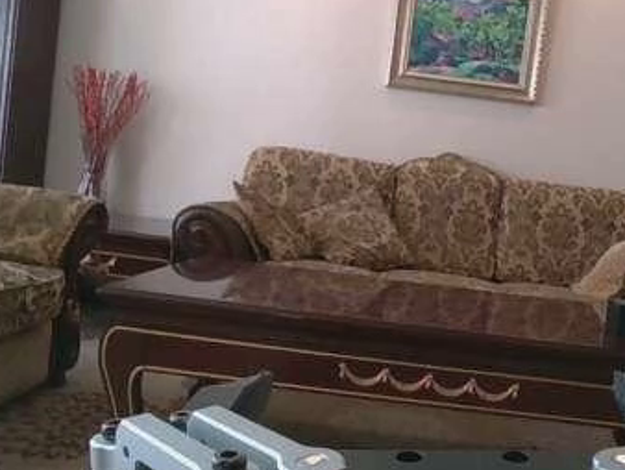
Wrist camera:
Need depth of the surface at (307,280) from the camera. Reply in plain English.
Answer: 235cm or so.
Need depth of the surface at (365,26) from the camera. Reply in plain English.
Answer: 381cm or so.
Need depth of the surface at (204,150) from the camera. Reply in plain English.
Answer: 399cm or so.
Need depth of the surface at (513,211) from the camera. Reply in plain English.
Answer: 347cm or so.
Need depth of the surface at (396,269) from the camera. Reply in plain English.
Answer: 339cm or so.
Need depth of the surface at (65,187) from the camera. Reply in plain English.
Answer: 405cm or so.
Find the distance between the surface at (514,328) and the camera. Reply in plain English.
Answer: Somewhere near 185cm.
